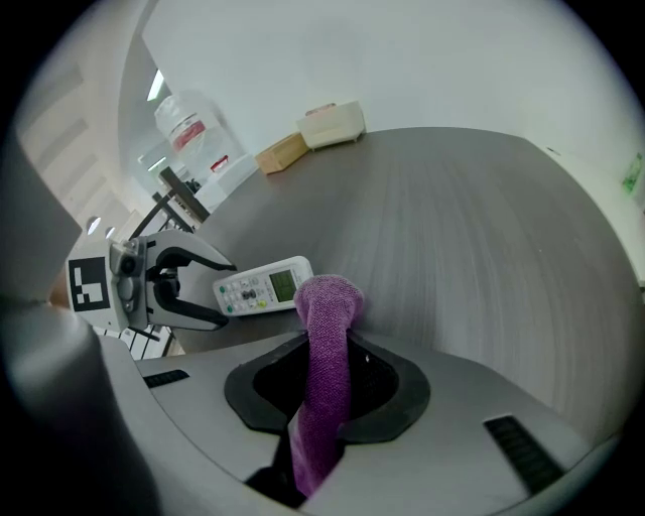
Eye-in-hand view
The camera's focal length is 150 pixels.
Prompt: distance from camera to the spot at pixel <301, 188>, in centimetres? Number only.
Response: 33.4

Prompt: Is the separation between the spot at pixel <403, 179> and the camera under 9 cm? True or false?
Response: false

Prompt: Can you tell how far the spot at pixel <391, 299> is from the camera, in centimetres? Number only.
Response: 12.8

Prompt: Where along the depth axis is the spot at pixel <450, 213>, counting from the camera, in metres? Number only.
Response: 0.159

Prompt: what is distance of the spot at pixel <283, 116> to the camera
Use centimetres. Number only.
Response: 51.7

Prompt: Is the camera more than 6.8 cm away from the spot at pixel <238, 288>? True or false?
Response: true

